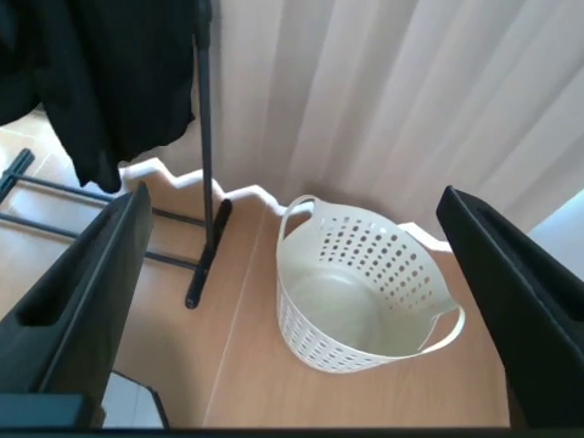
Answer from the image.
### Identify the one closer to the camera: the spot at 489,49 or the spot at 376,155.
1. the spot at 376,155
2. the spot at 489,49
2. the spot at 489,49

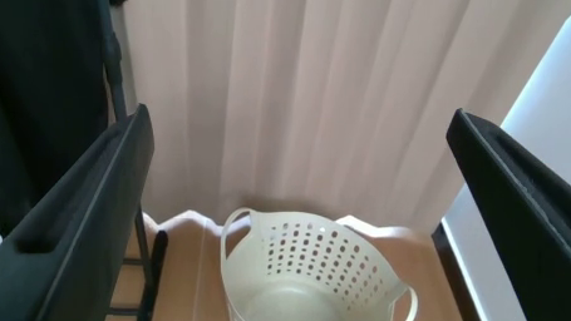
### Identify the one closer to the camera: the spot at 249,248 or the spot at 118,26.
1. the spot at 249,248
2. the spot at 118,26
2. the spot at 118,26

